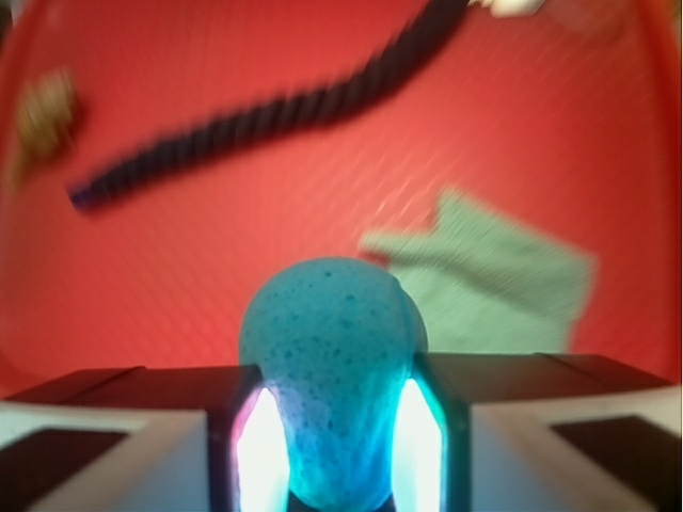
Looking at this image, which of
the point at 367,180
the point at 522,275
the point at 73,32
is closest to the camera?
the point at 522,275

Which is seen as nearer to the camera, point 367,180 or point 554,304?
point 554,304

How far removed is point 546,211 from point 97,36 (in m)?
0.270

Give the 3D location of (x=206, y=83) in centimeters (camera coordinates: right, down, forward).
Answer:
(-6.4, -9.6, 18.5)

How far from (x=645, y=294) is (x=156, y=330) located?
0.237 meters

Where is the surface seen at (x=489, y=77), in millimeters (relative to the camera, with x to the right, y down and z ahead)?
(80, -90, 165)

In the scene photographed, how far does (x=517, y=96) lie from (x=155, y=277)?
0.663 feet

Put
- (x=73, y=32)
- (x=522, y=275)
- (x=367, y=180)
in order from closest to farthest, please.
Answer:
(x=522, y=275) < (x=367, y=180) < (x=73, y=32)

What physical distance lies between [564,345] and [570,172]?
0.260ft

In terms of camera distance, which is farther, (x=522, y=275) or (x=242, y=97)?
(x=242, y=97)

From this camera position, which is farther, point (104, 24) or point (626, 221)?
point (104, 24)

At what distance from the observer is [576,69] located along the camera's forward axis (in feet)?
0.526

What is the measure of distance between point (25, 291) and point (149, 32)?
168 millimetres

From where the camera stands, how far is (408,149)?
0.168m

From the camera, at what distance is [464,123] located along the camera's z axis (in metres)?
0.165

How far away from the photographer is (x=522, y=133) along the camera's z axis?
161 mm

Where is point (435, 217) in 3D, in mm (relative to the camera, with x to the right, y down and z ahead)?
(52, -20, 163)

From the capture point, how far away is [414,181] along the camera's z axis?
0.167 metres

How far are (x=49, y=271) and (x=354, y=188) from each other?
17.8 cm

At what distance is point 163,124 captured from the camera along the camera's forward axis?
0.187m

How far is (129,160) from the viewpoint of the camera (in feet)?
0.587

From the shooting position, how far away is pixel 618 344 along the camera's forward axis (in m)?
0.148

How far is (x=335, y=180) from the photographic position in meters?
0.172
